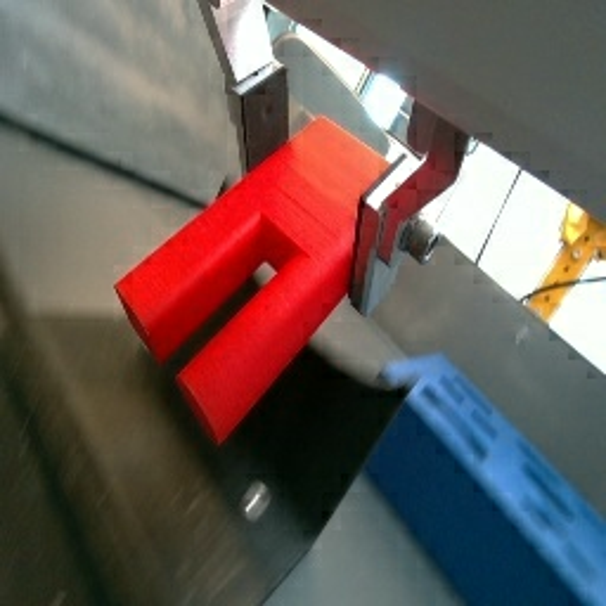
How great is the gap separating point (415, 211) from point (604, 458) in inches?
20.06

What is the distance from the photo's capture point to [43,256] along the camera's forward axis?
0.187m

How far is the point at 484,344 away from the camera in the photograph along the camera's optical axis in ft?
1.687

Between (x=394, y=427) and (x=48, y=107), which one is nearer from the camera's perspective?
(x=394, y=427)

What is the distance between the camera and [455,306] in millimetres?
535

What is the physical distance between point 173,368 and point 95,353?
0.117ft

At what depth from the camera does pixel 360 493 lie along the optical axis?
8.73 inches

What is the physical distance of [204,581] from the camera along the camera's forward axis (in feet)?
0.380

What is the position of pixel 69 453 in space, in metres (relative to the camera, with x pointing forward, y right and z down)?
(0.120, -0.074, 0.037)

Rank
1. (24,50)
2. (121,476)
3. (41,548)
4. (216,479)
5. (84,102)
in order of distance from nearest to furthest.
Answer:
(41,548), (121,476), (216,479), (24,50), (84,102)

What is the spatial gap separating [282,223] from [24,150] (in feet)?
0.743

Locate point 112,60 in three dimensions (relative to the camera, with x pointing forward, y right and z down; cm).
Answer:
(33.2, -16.6, -16.5)

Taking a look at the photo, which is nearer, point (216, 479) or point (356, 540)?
point (216, 479)

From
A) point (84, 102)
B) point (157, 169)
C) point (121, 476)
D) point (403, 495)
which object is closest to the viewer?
point (121, 476)

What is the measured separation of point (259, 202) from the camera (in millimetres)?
132

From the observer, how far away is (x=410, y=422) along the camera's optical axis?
0.226 metres

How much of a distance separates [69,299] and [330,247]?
0.133m

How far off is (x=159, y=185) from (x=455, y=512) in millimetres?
329

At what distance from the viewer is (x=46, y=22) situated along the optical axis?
0.284 meters

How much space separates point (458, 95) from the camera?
0.065 m

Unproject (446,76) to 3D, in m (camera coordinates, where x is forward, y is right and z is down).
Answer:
(0.065, 0.027, -0.030)

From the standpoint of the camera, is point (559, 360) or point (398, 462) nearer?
point (398, 462)

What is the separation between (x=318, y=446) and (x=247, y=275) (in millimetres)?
65
